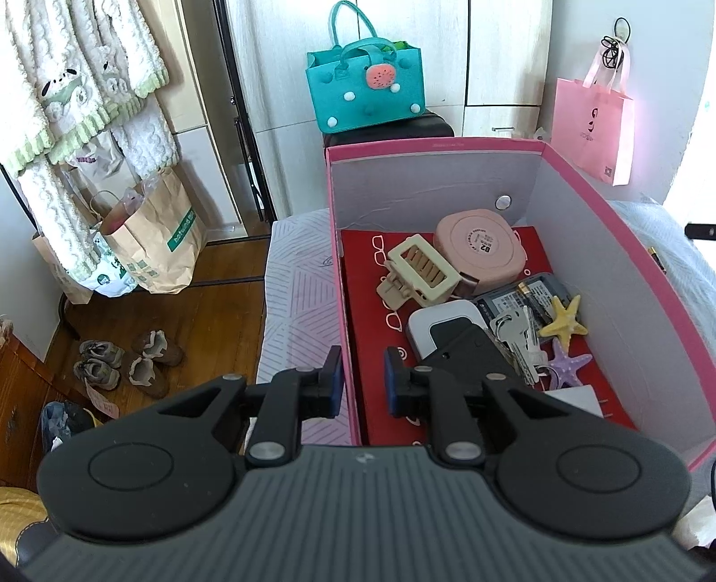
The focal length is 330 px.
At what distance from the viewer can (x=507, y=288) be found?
26.0 cm

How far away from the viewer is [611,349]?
7.93 inches

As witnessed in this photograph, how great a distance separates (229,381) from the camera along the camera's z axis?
0.278 feet

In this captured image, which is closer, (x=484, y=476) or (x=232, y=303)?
(x=484, y=476)

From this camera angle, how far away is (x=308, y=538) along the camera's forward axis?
40 mm

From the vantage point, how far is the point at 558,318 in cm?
23.2

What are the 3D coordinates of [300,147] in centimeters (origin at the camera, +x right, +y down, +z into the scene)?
(-19.5, -41.4, 100.3)

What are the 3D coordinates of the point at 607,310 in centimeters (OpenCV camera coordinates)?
(18.9, 2.5, 20.6)

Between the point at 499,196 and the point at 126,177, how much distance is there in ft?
4.093

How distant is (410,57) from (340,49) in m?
0.202

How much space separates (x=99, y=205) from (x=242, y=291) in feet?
2.411

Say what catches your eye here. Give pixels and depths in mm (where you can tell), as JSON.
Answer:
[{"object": "teal bag", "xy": [365, 92], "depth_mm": 742}, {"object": "pink bag", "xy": [591, 123], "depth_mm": 735}, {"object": "round pink case", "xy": [479, 244], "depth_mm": 262}, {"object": "pink box", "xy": [595, 188]}, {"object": "yellow starfish", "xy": [565, 319], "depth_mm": 228}, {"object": "purple starfish", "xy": [566, 365], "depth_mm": 210}]

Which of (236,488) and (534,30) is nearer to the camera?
(236,488)

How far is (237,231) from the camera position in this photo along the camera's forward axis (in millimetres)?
1285

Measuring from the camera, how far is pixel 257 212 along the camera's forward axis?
133.3cm

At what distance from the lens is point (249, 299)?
44.93 inches

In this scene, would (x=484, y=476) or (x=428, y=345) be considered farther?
(x=428, y=345)

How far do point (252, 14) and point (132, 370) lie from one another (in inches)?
43.94
